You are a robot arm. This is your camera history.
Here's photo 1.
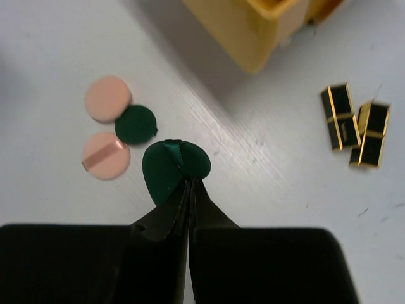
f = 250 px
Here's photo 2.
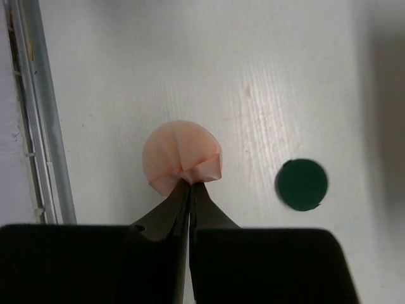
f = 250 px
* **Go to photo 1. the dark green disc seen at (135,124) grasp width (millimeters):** 51
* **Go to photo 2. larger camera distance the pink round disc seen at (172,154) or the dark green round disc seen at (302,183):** dark green round disc
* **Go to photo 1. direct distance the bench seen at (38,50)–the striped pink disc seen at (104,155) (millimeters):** 174
